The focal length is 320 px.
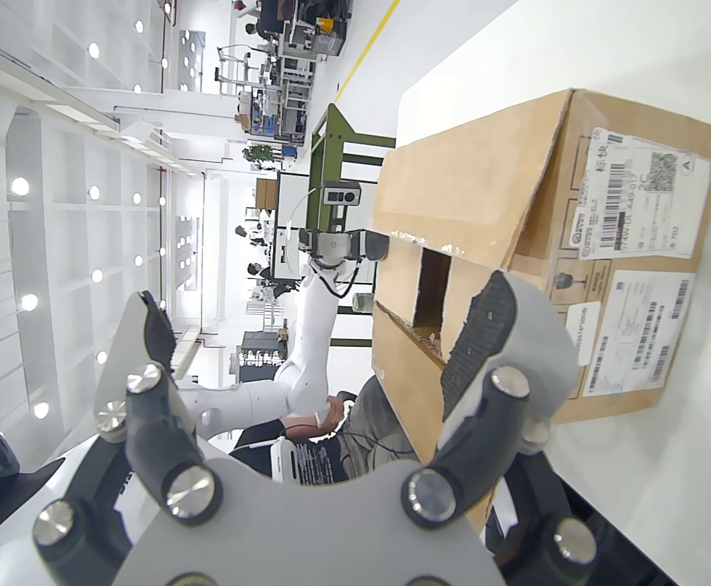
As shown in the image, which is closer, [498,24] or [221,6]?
[498,24]

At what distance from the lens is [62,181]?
3.848 m

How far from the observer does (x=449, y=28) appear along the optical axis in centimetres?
170.2

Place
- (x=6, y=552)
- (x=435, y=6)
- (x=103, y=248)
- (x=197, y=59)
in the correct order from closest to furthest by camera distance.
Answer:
(x=6, y=552) < (x=435, y=6) < (x=103, y=248) < (x=197, y=59)

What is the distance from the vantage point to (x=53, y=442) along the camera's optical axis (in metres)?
4.024

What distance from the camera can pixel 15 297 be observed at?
11.281ft

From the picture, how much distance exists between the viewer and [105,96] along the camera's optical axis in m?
3.987

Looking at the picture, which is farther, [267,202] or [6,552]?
[267,202]

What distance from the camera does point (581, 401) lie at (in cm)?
26.2

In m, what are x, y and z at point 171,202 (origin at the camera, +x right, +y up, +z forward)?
(-3.994, 1.925, 6.279)

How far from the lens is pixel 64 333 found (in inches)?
160.60

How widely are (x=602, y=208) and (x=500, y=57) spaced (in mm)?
388

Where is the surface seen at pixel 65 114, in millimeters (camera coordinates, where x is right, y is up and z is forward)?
(-3911, 2402, 3574)

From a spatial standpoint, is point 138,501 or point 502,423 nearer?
point 502,423

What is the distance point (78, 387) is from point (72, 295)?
1.470 metres

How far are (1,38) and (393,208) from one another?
4.906 meters

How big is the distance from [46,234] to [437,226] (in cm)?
541.1

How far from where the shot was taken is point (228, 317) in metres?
6.528

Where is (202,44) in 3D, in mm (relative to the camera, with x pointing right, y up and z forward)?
(-2961, 4817, 5424)

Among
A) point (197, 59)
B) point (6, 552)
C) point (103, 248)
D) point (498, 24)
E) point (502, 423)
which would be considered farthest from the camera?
point (197, 59)

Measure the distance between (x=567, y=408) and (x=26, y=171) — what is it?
218.85 inches

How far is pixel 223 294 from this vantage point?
21.272ft

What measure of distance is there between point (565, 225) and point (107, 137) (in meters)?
6.721
